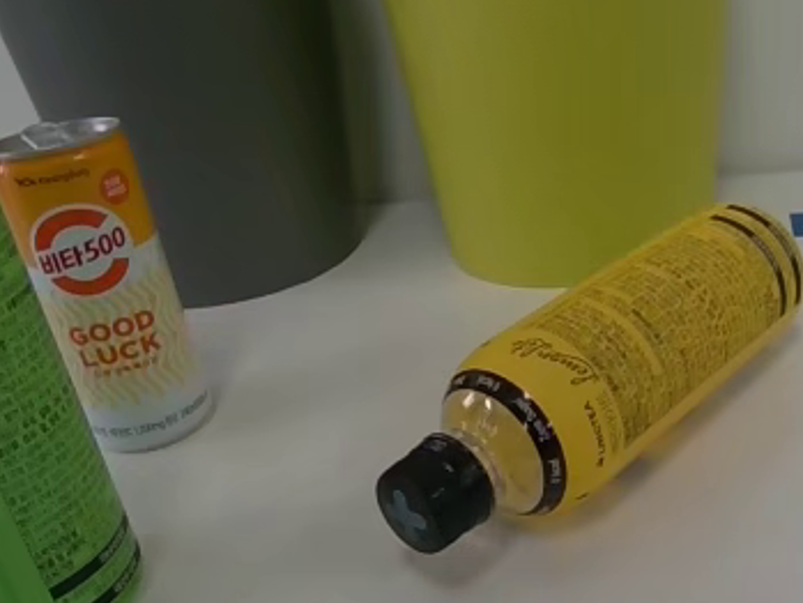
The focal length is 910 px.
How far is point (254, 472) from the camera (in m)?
0.366
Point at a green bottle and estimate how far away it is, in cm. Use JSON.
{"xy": [49, 544], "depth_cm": 27.0}
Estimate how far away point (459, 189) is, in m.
0.488
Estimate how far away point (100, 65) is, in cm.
45.4
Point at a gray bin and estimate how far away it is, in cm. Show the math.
Position in the image: (210, 12)
Endpoints: (30, 98), (334, 65)
Span in pixels = √((334 - 30)² + (98 - 65)²) = 306 px
True span ≈ 16.6 cm
Distance from the camera = focal length · true span / span in pixels = 910 · 16.6 / 306 = 49.4 cm
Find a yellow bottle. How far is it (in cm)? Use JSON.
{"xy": [562, 401], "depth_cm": 28.2}
